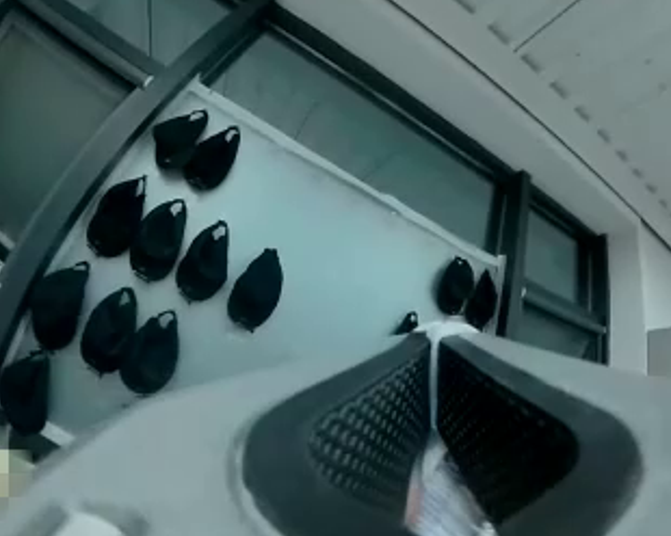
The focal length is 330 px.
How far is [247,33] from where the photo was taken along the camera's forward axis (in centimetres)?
128.2

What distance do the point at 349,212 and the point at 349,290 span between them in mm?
311

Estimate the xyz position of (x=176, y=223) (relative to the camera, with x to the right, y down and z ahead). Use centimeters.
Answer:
(-52.1, -12.3, 108.3)

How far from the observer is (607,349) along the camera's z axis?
65.30 inches

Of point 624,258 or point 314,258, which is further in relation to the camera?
point 624,258

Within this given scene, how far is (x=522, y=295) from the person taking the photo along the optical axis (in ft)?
4.854

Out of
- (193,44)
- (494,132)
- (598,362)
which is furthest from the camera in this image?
(598,362)

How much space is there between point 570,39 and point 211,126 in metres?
1.693

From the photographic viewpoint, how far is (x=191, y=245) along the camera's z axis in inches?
41.74

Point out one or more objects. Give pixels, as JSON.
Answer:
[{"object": "striped garment", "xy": [449, 534]}]

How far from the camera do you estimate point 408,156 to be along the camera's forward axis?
1.584m

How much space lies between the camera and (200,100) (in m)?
1.179

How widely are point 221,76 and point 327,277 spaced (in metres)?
0.983

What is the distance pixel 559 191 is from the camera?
5.552 feet

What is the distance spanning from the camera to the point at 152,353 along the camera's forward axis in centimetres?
98.5

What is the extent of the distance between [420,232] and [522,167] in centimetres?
83.2

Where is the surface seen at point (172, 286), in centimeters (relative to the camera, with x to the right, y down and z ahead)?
(-52.8, 7.6, 109.9)

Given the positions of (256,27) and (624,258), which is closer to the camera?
(256,27)
